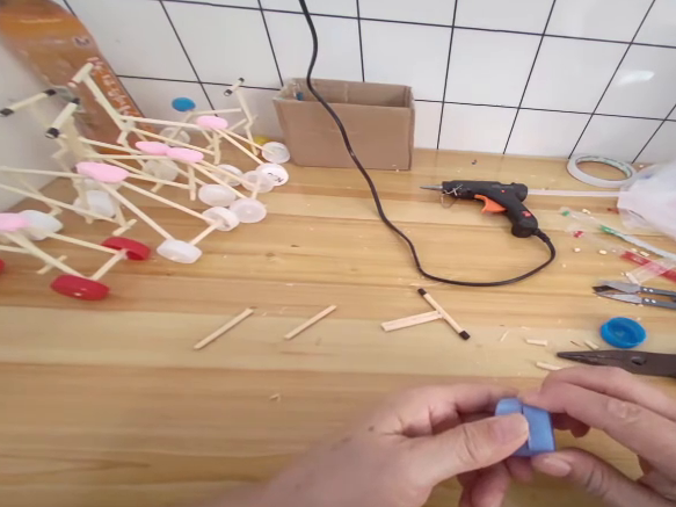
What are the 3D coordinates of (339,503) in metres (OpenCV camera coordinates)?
(0.001, 0.122, 0.136)

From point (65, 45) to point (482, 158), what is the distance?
17.37 inches

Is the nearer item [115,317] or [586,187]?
[115,317]

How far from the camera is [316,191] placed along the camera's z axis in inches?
17.82

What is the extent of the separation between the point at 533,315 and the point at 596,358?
0.064 m

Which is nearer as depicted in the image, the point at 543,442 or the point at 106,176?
the point at 543,442

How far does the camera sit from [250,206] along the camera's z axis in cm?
39.6

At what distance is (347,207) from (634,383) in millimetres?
339

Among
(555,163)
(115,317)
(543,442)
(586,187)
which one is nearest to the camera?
(543,442)

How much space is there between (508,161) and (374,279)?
0.327 meters

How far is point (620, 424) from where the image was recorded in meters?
0.118

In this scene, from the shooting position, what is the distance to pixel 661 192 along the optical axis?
13.44 inches

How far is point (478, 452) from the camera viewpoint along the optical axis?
14.0 centimetres

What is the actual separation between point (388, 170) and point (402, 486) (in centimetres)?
42.3

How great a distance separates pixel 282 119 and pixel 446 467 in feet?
1.422

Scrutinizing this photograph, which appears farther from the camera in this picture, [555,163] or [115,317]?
[555,163]

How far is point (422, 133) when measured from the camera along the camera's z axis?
0.498m

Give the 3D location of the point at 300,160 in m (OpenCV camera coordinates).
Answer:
(-0.039, -0.151, 0.473)

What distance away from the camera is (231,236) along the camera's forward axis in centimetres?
40.0

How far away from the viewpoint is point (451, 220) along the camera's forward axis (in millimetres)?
380

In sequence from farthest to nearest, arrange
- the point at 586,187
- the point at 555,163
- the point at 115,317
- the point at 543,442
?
the point at 555,163 > the point at 586,187 > the point at 115,317 > the point at 543,442

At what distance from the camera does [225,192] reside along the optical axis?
0.419 meters

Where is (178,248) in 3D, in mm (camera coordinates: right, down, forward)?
(-127, -6, 359)
